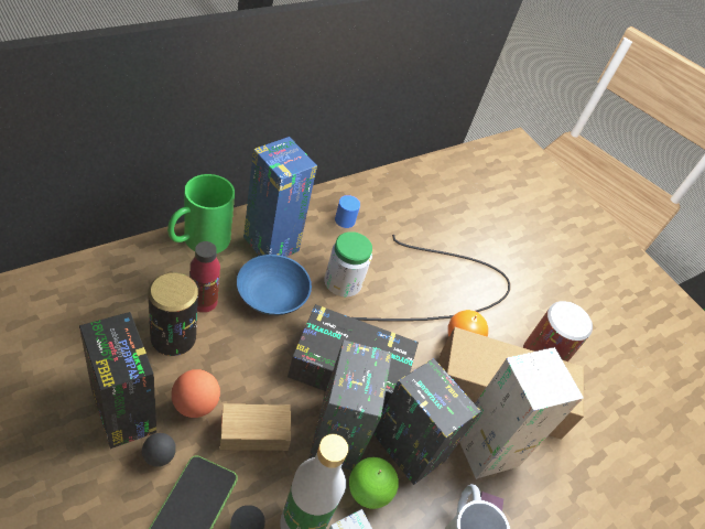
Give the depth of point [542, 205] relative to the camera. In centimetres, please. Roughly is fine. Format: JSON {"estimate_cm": 138}
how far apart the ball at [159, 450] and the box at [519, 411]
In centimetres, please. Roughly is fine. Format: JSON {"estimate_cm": 46}
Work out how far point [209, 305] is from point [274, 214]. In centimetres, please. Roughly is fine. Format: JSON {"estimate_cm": 17}
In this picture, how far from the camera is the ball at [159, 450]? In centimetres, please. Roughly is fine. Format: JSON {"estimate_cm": 87}
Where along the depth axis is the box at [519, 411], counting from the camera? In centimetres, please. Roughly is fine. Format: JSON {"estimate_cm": 84}
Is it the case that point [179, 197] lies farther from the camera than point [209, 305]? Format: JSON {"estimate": true}
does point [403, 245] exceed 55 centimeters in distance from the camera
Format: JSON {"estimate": true}
